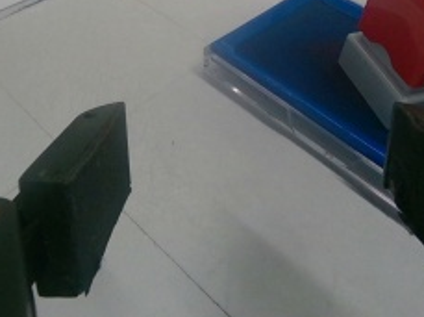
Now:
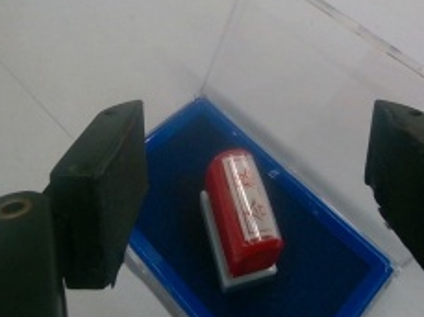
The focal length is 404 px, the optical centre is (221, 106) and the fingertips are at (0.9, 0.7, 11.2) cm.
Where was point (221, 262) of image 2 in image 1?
[391, 82]
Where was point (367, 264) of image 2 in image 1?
out of view
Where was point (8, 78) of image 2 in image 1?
out of view
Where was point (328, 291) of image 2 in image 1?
out of view
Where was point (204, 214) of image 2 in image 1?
[355, 56]
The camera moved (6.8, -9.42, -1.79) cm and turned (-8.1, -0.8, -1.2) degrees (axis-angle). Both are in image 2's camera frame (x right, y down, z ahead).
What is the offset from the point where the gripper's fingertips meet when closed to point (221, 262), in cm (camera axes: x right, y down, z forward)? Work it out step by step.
Same point in image 1: (391, 82)
Lens distortion: small
Without the rotation = (391, 82) rotated by (8.1, 0.8, 1.2) degrees = (402, 27)
Disparity in y = 27 − 262 = -235 px
Pixels from centre = 27 − 106 = -79 px
Depth = (focal length × move down − pixels from centre × move ahead) / disparity = (404 × (-9.42) − (-79) × (-1.79)) / (-235) = (-3805.68 − 141.41) / (-235) = -3947.09 / (-235) = 16.8 cm
Right of the camera = (x − centre x) × depth / focal length = (221 − 221) × 16.8 / 404 = 0.0 cm
Down from the camera = (y − centre y) × depth / focal length = (262 − 106) × 16.8 / 404 = 6.5 cm
From the fingertips = (right, down, depth) − fingertips = (0.0, 6.5, 16.8) − (0.9, 0.7, 11.2) = (-0.9, 5.8, 5.6) cm
Is that point where the fingertips would close? no
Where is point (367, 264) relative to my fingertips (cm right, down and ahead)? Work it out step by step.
Same point in image 1: out of view, so can't triangulate
Depth ≈ 18.7 cm
Right of the camera = (x − centre x) × depth / focal length = (367 − 221) × 18.7 / 404 = 6.8 cm
Down from the camera = (y − centre y) × depth / focal length = (264 − 106) × 18.7 / 404 = 7.3 cm
From the fingertips = (right, down, depth) − fingertips = (6.8, 7.3, 18.7) − (0.9, 0.7, 11.2) = (5.9, 6.6, 7.5) cm
Is that point where the fingertips would close? no
